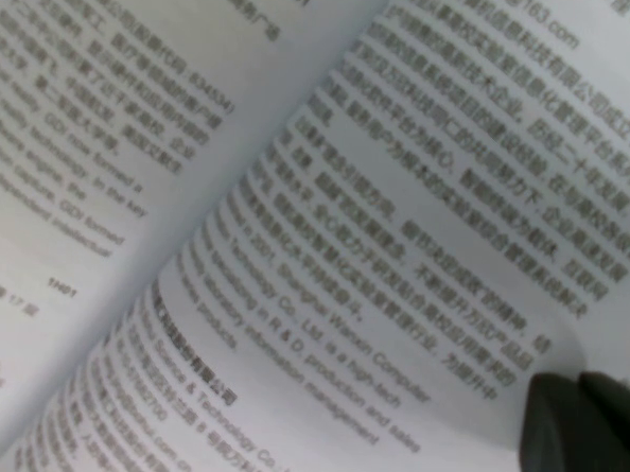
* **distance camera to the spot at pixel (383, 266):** 5.3 inches
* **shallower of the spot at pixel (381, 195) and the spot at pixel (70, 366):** the spot at pixel (381, 195)
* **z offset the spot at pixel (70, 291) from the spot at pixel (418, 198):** 0.9 inches
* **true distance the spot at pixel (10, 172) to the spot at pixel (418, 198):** 3.7 inches
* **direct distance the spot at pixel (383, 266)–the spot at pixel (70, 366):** 3.4 inches
